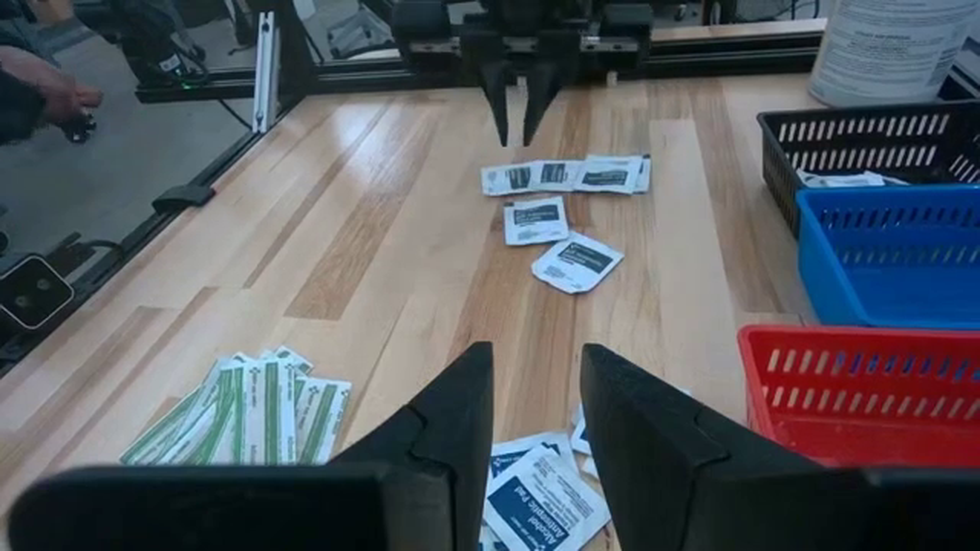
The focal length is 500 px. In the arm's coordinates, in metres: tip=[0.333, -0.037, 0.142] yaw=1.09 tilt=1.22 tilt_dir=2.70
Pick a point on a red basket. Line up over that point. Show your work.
Red basket: at (862, 392)
Spot straight below the gripper: below the picture
Offset right in the picture ≈ 0.154 m
Offset up in the picture ≈ 0.072 m
Picture right, in the arm's axes = (cos(yaw), sin(yaw)) = (cos(1.09), sin(1.09)) = (0.462, 0.887)
Picture up, in the arm's axes = (-sin(yaw), cos(yaw)) = (-0.887, 0.462)
Move = offset right · picture right + offset up · picture up = 0.154 · (0.462, 0.887) + 0.072 · (-0.887, 0.462) = (0.007, 0.170) m
Target = tip + move = (0.333, -0.037) + (0.007, 0.170) = (0.340, 0.133) m
Length of the move = √(0.007² + 0.170²) = 0.170 m
Lined up before the move (within 0.02 m)? 0.170 ≥ 0.02, so no
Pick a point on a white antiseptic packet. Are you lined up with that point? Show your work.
White antiseptic packet: at (536, 222)
Spot straight below the gripper: below the picture
Offset right in the picture ≈ 0.012 m
Offset up in the picture ≈ 0.263 m
Picture right, in the arm's axes = (cos(yaw), sin(yaw)) = (cos(1.09), sin(1.09)) = (0.462, 0.887)
Picture up, in the arm's axes = (-sin(yaw), cos(yaw)) = (-0.887, 0.462)
Move = offset right · picture right + offset up · picture up = 0.012 · (0.462, 0.887) + 0.263 · (-0.887, 0.462) = (-0.228, 0.132) m
Target = tip + move = (0.333, -0.037) + (-0.228, 0.132) = (0.105, 0.095) m
Length of the move = √((-0.228)² + 0.132²) = 0.263 m
Lined up (within 0.02 m)? 0.263 ≥ 0.02, so no
